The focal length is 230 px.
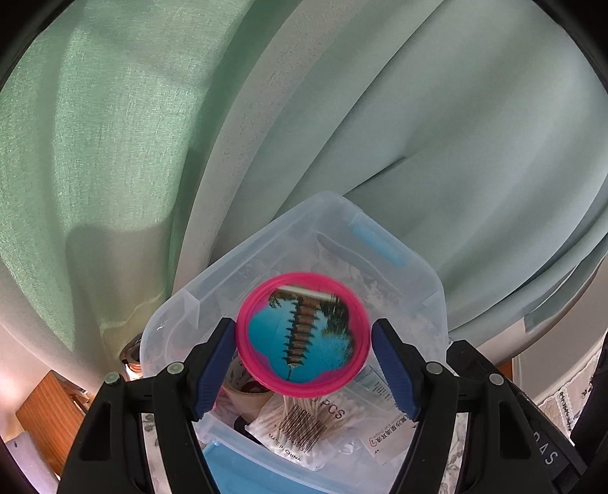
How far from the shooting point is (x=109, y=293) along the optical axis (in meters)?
0.270

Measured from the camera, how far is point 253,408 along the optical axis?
154mm

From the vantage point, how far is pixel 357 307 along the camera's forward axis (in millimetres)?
120

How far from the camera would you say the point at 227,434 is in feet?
0.247

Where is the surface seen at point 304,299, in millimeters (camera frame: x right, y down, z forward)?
(1, 20, 123)

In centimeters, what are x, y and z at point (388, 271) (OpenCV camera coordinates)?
(12.4, 1.5, 32.1)

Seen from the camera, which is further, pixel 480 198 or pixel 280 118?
pixel 480 198

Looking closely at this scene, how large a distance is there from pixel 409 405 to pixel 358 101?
33.1cm

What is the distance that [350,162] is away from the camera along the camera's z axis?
33.0cm

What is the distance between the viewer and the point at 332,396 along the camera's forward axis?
0.143 m

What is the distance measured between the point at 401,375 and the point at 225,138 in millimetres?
203

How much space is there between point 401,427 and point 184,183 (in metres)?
0.360

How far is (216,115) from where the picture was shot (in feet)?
0.658

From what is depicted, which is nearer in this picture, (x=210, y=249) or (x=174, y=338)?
(x=174, y=338)

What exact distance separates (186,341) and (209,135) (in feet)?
0.721

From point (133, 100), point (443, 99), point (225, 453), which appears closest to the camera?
point (225, 453)

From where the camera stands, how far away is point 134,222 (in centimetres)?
22.3
